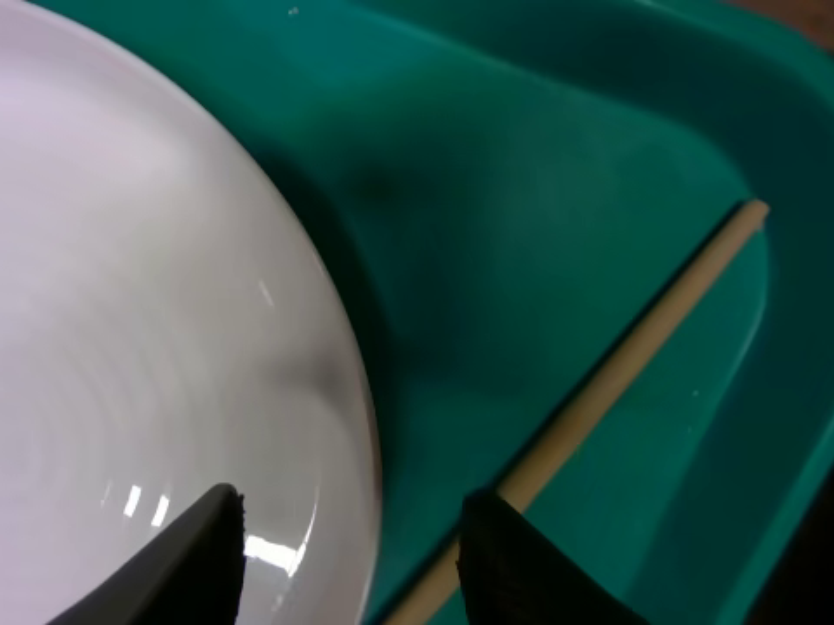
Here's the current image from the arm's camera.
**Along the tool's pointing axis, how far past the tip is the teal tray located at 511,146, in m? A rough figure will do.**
The teal tray located at 511,146 is 0.05 meters ahead.

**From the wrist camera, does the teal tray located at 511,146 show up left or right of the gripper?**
Right, I think.

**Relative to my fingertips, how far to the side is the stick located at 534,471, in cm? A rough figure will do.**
Best guess: 4 centimeters to the right.

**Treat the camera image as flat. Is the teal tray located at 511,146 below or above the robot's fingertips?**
In the camera image, the teal tray located at 511,146 is above the robot's fingertips.

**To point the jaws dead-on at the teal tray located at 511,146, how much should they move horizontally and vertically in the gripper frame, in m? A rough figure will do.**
Go 0.03 meters to the right and 0.05 meters up.

